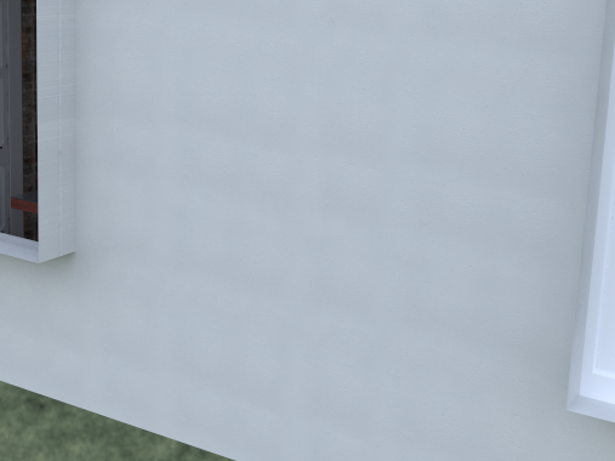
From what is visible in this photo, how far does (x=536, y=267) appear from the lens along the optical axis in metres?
3.48

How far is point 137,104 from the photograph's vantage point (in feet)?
13.9

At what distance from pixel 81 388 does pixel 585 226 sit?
2.50 metres

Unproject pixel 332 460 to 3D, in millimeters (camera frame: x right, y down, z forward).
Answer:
(98, 858, 4094)

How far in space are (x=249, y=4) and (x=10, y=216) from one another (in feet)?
10.2

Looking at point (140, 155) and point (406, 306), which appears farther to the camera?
point (140, 155)

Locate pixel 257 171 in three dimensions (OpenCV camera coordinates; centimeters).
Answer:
(-18, -22, 399)

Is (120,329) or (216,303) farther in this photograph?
(120,329)

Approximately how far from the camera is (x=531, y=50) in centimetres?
333

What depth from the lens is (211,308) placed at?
425cm

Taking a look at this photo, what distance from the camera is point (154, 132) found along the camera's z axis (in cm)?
422

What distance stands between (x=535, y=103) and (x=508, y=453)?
120 centimetres

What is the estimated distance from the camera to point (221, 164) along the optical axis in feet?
13.4

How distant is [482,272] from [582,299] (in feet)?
1.50

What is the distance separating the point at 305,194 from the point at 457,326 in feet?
2.40

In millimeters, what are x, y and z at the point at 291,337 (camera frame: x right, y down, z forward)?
(-57, 400, 4074)

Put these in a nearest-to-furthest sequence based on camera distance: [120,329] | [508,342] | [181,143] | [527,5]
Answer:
[527,5], [508,342], [181,143], [120,329]

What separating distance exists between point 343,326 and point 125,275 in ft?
3.38

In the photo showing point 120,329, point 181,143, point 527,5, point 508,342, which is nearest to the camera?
point 527,5

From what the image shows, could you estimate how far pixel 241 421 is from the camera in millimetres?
4291

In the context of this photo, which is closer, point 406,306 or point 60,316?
point 406,306

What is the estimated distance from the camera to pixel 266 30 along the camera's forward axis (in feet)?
12.6

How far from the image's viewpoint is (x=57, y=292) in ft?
15.4
